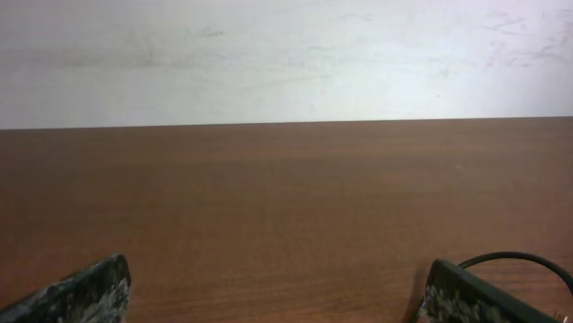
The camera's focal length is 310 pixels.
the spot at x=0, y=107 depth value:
22.4 in
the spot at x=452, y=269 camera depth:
3.4 in
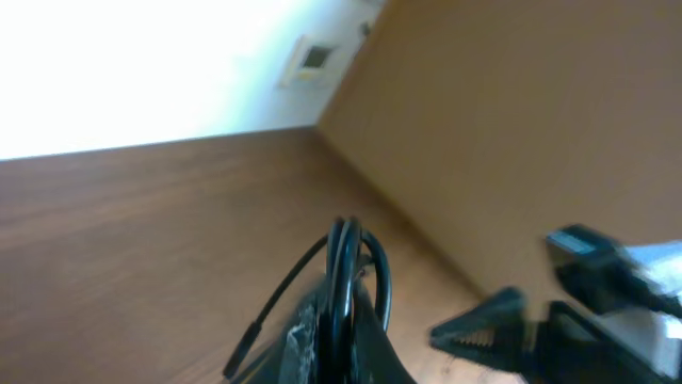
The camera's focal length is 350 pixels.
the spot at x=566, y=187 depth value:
28.8 in
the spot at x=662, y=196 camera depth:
25.6 in
